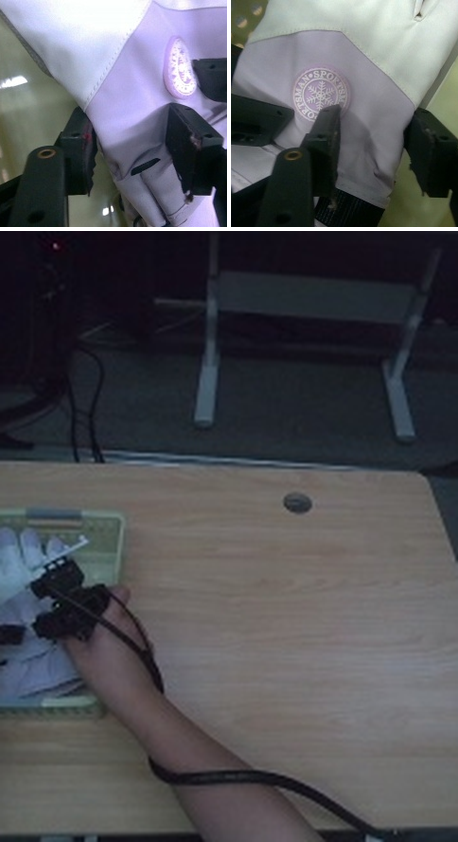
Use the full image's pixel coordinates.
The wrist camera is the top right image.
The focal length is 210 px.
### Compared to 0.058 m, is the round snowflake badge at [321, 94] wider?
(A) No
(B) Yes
A

